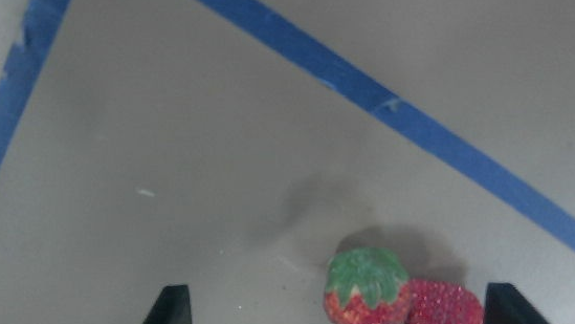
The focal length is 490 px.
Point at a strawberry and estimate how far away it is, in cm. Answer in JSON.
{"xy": [368, 290], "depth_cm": 16.5}
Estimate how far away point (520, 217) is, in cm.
17.9
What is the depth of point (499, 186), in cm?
17.2
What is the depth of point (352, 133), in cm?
16.2
